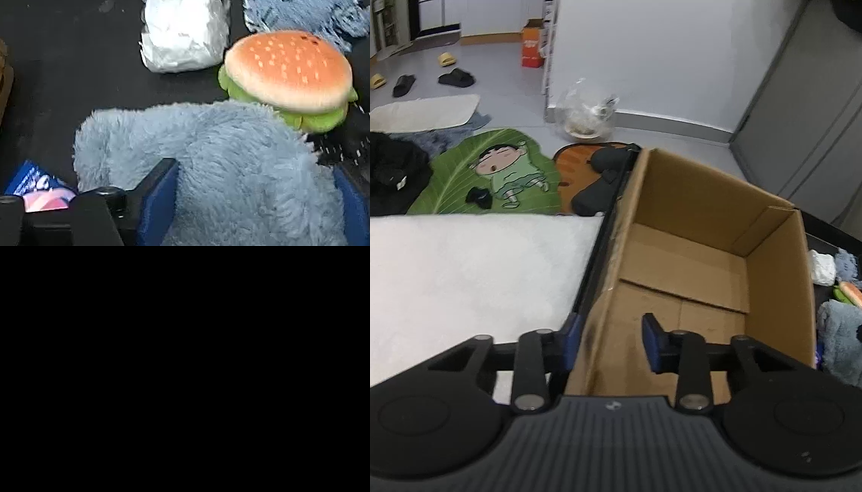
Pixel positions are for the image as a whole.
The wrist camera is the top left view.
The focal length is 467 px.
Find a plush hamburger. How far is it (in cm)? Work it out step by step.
Position in the image: (286, 71)
Opposite edges: (231, 46), (349, 104)
Size in the image = √((349 − 231)² + (104 − 46)²) = 131 px
Actual size ≈ 5.6 cm
Depth = focal length × actual size ÷ size in the image = 467 × 5.6 ÷ 131 = 20.0 cm
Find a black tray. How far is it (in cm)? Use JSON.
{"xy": [69, 21], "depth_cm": 27.2}
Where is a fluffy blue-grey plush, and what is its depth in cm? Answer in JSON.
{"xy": [229, 183], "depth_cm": 12.9}
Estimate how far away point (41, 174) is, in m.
0.200
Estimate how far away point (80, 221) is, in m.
0.081
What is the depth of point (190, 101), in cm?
23.0
